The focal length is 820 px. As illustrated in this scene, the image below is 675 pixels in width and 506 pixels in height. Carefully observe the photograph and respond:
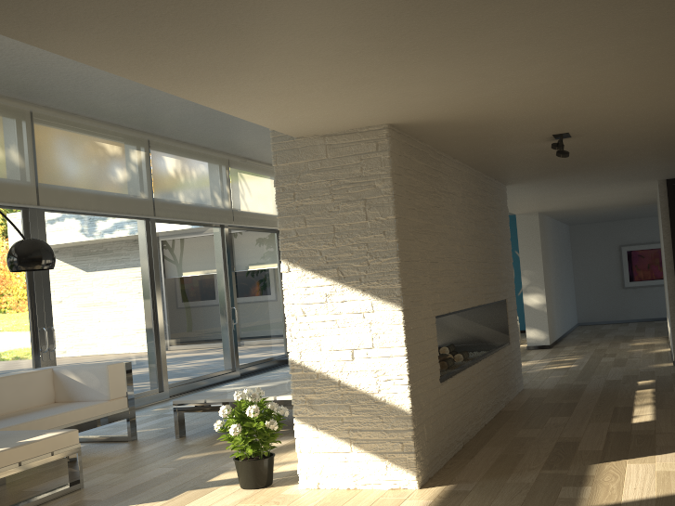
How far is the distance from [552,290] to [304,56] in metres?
10.2

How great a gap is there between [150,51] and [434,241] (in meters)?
2.64

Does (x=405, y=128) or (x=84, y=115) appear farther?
(x=84, y=115)

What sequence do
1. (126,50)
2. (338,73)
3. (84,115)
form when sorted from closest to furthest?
(126,50) < (338,73) < (84,115)

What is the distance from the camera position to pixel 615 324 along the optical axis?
1534 cm

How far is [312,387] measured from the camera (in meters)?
4.55

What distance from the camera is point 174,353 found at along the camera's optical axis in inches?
387

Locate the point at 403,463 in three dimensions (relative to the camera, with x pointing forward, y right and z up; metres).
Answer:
(4.36, 0.35, -1.12)

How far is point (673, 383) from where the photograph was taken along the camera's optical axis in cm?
726

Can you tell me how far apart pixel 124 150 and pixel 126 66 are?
627cm

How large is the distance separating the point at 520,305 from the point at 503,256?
26.3ft

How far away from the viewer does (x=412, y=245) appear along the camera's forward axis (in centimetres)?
463

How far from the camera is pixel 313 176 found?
15.0 ft

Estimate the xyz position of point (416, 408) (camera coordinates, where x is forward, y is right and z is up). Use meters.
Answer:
(4.40, 0.43, -0.84)

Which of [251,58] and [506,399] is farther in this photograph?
[506,399]

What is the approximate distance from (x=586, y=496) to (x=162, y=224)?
698 centimetres

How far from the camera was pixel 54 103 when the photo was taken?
25.6 ft

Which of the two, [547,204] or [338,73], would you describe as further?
[547,204]

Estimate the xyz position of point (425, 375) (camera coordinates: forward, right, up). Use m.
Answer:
(4.64, 0.50, -0.70)

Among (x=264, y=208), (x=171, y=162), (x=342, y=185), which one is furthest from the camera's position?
(x=264, y=208)

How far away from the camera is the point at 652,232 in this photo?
15.3 metres

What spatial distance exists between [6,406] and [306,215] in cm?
313

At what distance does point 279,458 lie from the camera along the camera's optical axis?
18.0ft
